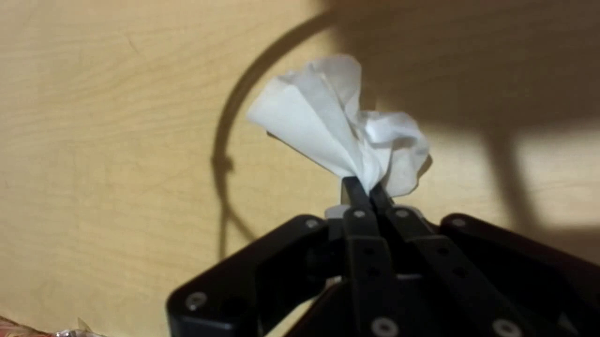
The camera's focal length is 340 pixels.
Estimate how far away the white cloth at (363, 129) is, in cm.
16.0
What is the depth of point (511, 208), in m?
0.151
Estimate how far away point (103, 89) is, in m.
0.272
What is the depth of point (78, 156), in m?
0.285
